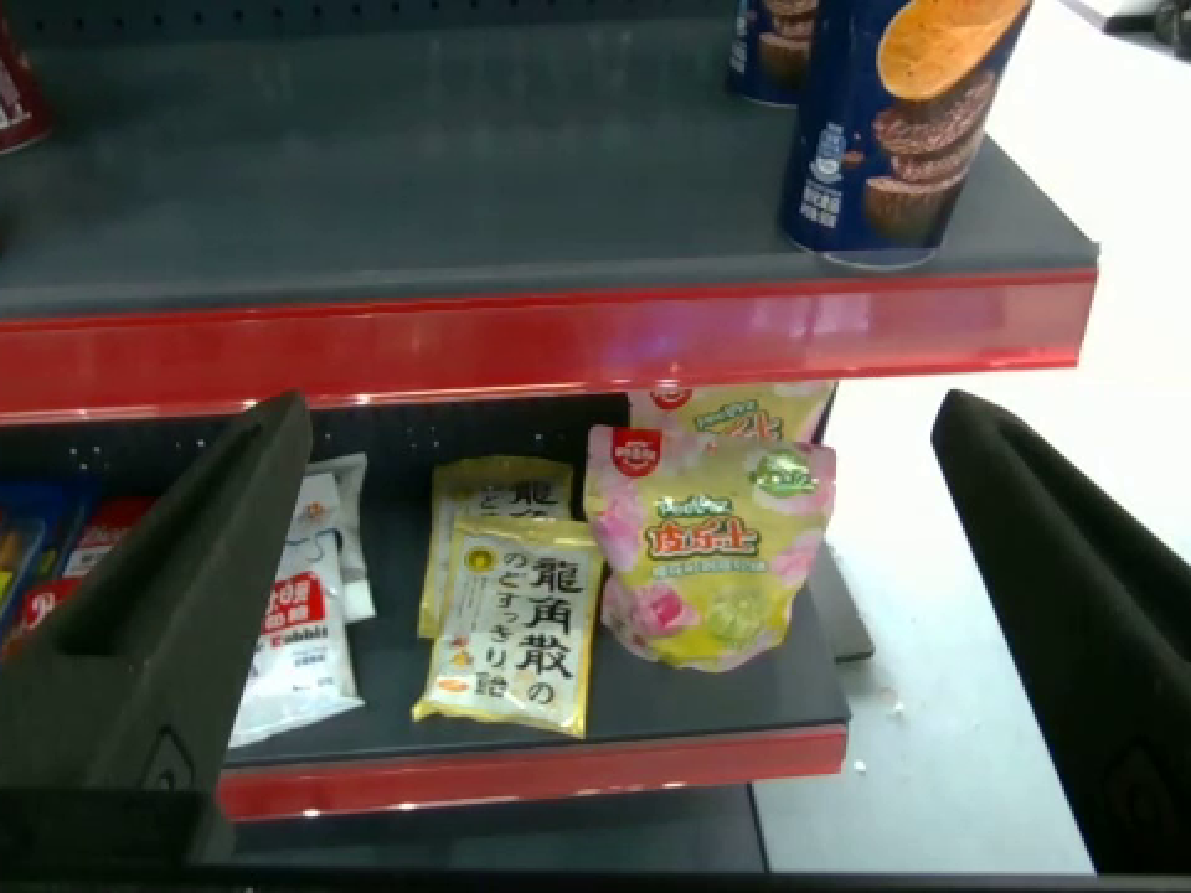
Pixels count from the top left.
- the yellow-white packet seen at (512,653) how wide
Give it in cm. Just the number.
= 12.4
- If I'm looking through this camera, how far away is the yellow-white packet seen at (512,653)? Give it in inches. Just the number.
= 26.2
